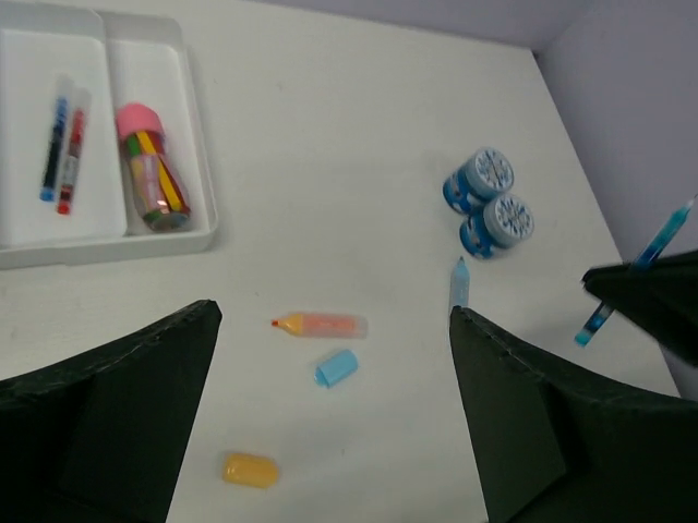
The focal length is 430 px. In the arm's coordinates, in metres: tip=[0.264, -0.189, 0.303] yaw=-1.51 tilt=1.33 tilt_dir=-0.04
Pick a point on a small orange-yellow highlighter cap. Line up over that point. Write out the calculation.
Small orange-yellow highlighter cap: pixel (245, 469)
Going straight down, the gripper lands at: (215, 402)
Gap right in the image ~ 0.031 m
Gap up in the image ~ -0.055 m
Image right, in the arm's axes = (cos(yaw), sin(yaw)) = (cos(-1.51), sin(-1.51)) = (0.061, -0.998)
Image up, in the arm's axes = (-sin(yaw), cos(yaw)) = (0.998, 0.061)
Move = gap right * image right + gap up * image up = 0.031 * (0.061, -0.998) + (-0.055) * (0.998, 0.061) = (-0.053, -0.034) m
Goal = tip + move = (0.264, -0.189) + (-0.053, -0.034) = (0.211, -0.223) m
Distance to move = sqrt((-0.053)**2 + (-0.034)**2) = 0.063 m
Lined up already (within 0.02 m)? 0.063 >= 0.02, so no
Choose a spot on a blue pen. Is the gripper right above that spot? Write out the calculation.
Blue pen: pixel (662, 239)
Going straight down, the gripper lands at: (215, 402)
Gap right in the image ~ 0.227 m
Gap up in the image ~ 0.083 m
Image right, in the arm's axes = (cos(yaw), sin(yaw)) = (cos(-1.51), sin(-1.51)) = (0.061, -0.998)
Image up, in the arm's axes = (-sin(yaw), cos(yaw)) = (0.998, 0.061)
Move = gap right * image right + gap up * image up = 0.227 * (0.061, -0.998) + 0.083 * (0.998, 0.061) = (0.097, -0.221) m
Goal = tip + move = (0.264, -0.189) + (0.097, -0.221) = (0.361, -0.410) m
Distance to move = sqrt(0.097**2 + (-0.221)**2) = 0.241 m
Lined up (within 0.02 m)? 0.241 >= 0.02, so no
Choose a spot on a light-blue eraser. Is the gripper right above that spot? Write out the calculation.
Light-blue eraser: pixel (343, 364)
Going straight down, the gripper lands at: (215, 402)
Gap right in the image ~ 0.116 m
Gap up in the image ~ 0.042 m
Image right, in the arm's axes = (cos(yaw), sin(yaw)) = (cos(-1.51), sin(-1.51)) = (0.061, -0.998)
Image up, in the arm's axes = (-sin(yaw), cos(yaw)) = (0.998, 0.061)
Move = gap right * image right + gap up * image up = 0.116 * (0.061, -0.998) + 0.042 * (0.998, 0.061) = (0.049, -0.113) m
Goal = tip + move = (0.264, -0.189) + (0.049, -0.113) = (0.313, -0.302) m
Distance to move = sqrt(0.049**2 + (-0.113)**2) = 0.123 m
Lined up (within 0.02 m)? 0.123 >= 0.02, so no
